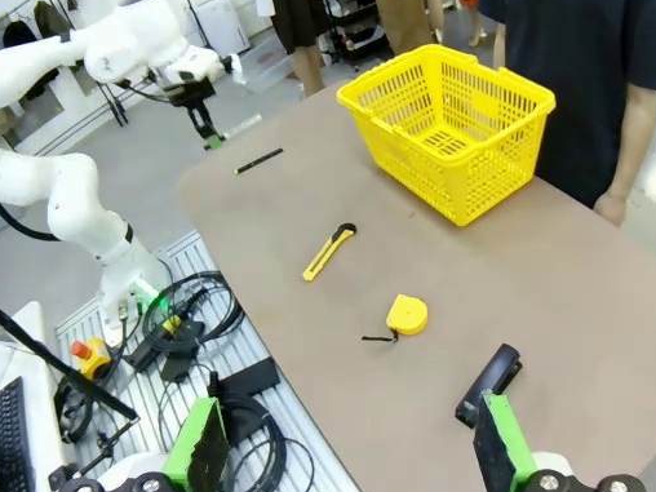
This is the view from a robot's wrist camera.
Prompt: whats closer to the camera the table at (358,381) or the spot at (51,368)
Response: the table at (358,381)

Prompt: whats closer to the camera the spot at (450,323) or the spot at (165,394)
Response: the spot at (450,323)

Prompt: whats closer to the camera the spot at (304,156) or the spot at (388,106)
Response: the spot at (388,106)

Prompt: Guess how far the spot at (205,300) is from the lens. Roughly is fine.
Response: 43 inches

Prompt: How far off is the spot at (310,137) from whoever took this picture? Roughly is fine.
Response: 46 inches

